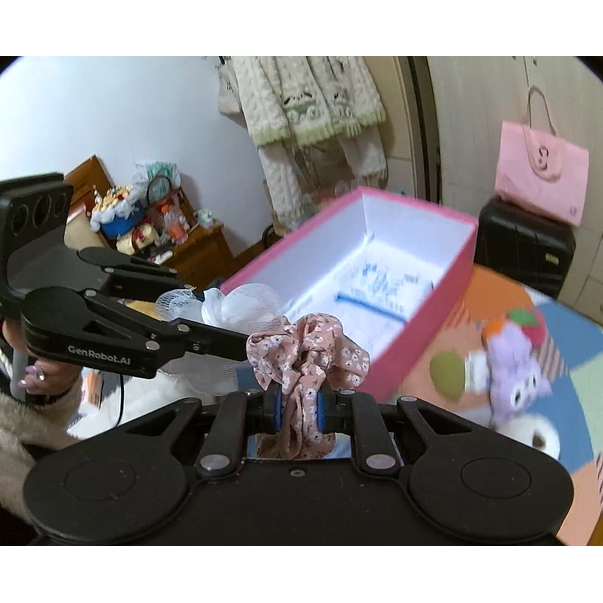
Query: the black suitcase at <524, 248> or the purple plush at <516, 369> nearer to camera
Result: The purple plush.
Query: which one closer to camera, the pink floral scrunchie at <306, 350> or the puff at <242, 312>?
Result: The pink floral scrunchie.
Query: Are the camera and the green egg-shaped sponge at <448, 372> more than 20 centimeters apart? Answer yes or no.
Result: Yes.
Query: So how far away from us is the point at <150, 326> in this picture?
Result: 13.5 centimeters.
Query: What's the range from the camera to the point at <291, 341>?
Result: 13.6 centimeters.
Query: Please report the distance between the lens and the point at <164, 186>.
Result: 109.9 centimeters.
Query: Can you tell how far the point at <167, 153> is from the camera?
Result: 110.6 centimeters.
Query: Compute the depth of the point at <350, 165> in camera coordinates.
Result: 114.3 centimeters.
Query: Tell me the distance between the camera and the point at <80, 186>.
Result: 87.2 centimeters.
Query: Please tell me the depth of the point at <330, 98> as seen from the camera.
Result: 78.9 centimeters.
